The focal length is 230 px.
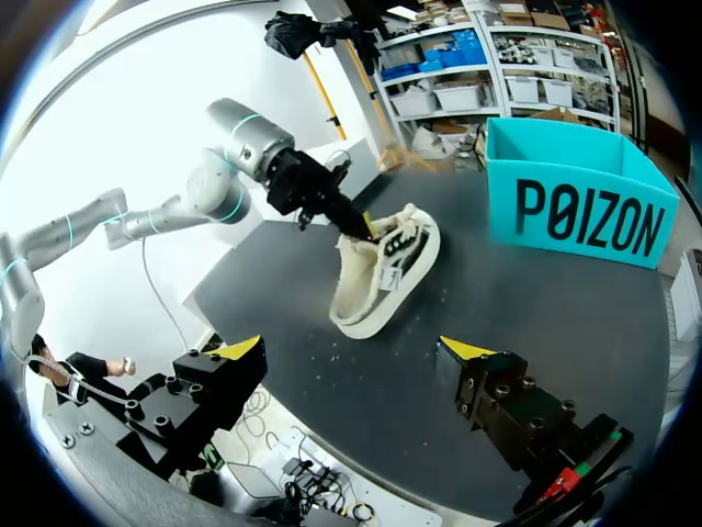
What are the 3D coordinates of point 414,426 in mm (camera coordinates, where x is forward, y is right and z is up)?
(209, 71, -190)

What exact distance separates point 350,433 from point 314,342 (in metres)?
0.163

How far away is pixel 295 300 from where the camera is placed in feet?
1.463

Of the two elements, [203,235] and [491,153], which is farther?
[203,235]

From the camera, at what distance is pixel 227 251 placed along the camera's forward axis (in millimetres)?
1148

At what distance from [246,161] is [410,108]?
2.209 m

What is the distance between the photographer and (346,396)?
269mm

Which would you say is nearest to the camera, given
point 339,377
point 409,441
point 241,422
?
point 409,441

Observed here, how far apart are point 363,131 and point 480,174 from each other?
1952mm

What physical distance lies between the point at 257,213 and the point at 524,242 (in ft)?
5.666

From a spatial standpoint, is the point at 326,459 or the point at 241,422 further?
the point at 241,422

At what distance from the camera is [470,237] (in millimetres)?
386

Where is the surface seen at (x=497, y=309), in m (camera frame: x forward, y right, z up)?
(0.271, 0.202, -0.067)

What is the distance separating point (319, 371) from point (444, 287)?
227 mm

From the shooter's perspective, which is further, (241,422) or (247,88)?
(247,88)

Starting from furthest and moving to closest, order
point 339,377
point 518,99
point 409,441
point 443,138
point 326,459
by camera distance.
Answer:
point 443,138 > point 518,99 > point 326,459 > point 339,377 > point 409,441

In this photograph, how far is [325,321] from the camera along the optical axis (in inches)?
14.96

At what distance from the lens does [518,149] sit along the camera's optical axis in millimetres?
412

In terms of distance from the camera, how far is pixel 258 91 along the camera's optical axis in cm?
137.2

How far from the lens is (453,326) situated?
0.284m

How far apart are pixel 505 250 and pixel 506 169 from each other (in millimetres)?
142

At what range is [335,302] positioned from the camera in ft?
1.098

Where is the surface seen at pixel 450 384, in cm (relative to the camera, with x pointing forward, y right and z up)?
(8.4, 4.3, -5.4)
